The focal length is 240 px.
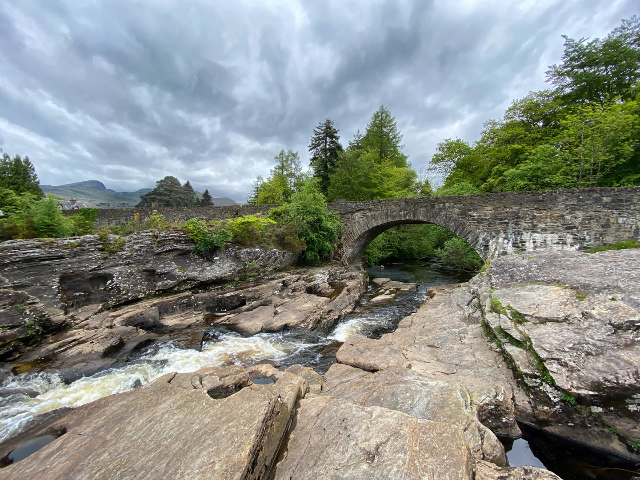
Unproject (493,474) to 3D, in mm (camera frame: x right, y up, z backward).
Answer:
(1685, -2281, -2293)

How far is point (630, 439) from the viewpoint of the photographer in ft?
10.6

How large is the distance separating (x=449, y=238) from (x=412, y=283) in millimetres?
10231

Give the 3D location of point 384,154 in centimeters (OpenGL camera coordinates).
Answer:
(777, 1027, -2830)

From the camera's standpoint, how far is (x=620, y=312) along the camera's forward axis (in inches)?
169

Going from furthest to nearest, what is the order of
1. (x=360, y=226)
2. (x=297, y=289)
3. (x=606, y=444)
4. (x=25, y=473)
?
(x=360, y=226)
(x=297, y=289)
(x=606, y=444)
(x=25, y=473)

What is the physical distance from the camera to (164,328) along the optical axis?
736cm

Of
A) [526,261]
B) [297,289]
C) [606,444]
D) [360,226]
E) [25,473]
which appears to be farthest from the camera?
[360,226]

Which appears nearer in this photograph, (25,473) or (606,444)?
(25,473)

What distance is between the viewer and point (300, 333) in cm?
754

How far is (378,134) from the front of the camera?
2853cm

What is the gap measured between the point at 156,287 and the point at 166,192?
44.5 metres

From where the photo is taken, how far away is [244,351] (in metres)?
6.39

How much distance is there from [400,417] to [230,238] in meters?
9.70

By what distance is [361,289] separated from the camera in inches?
477

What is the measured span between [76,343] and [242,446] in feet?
20.0

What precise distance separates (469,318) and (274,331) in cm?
576

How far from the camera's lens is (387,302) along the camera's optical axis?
1096 centimetres

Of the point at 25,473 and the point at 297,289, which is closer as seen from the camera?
the point at 25,473

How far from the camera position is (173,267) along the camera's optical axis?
363 inches

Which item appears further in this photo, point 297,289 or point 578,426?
point 297,289

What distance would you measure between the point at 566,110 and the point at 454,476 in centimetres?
2433

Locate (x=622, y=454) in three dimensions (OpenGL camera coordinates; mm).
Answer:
(4167, -2954, -3246)
